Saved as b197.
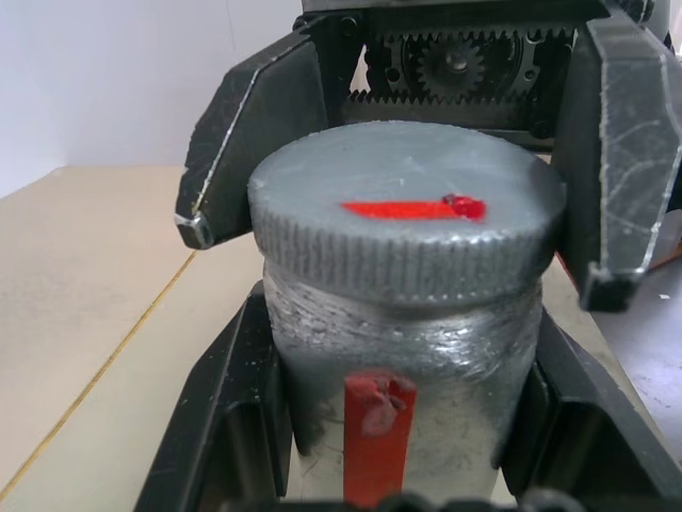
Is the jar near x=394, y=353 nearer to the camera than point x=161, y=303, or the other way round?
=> the jar near x=394, y=353
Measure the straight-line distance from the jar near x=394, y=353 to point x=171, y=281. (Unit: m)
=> 0.410 m
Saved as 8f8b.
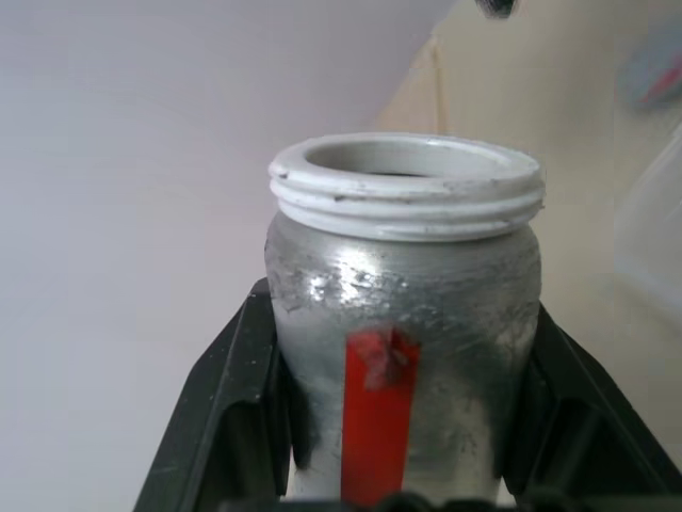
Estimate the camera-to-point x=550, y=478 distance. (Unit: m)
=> 0.064 m
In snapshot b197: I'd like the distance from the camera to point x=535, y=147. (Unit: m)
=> 0.108 m
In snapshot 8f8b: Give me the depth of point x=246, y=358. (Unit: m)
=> 0.064 m
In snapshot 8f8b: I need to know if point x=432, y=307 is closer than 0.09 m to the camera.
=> yep
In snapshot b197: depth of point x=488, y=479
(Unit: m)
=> 0.071 m
